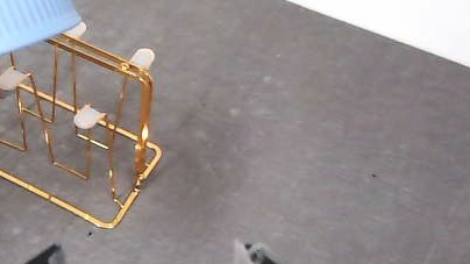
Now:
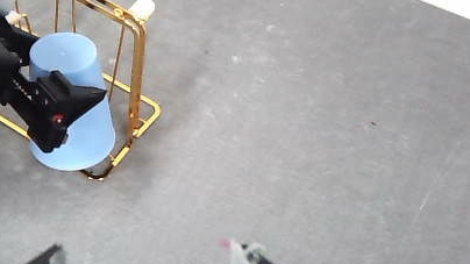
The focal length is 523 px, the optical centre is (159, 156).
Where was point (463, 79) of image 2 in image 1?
[462, 127]
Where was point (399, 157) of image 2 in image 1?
[402, 210]
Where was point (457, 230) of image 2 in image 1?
out of view
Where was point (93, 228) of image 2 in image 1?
out of view
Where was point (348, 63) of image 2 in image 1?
[346, 113]
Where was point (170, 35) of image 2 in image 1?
[168, 89]
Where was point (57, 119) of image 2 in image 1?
moved
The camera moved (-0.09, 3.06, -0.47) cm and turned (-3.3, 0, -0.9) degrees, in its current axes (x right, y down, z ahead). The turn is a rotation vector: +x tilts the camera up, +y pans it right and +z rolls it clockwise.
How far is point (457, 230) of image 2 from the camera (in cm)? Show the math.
Same point in image 1: out of view, so can't triangulate
Estimated depth ~ 55.8 cm
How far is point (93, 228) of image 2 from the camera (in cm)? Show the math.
Same point in image 1: out of view, so can't triangulate
Estimated depth ~ 50.9 cm
